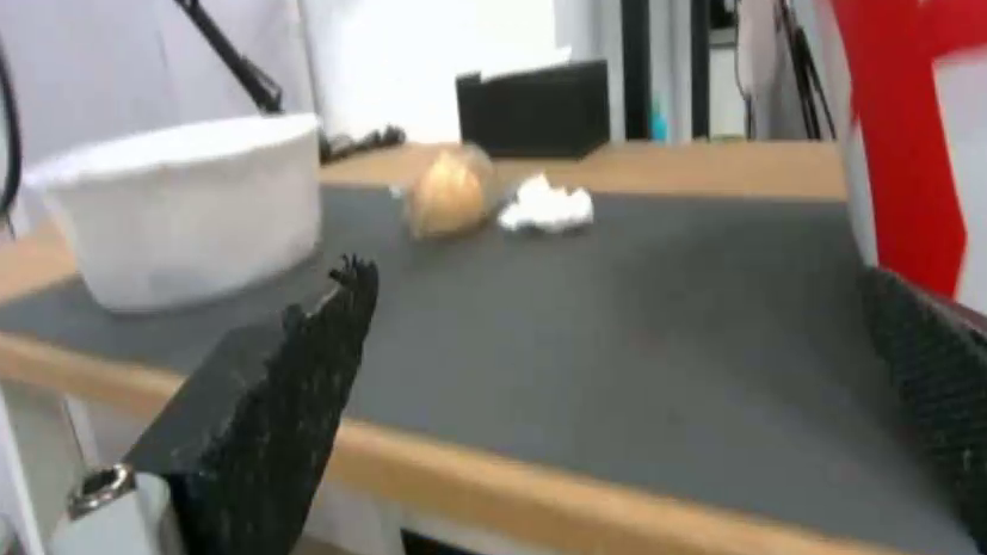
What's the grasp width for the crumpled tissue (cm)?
5.4cm
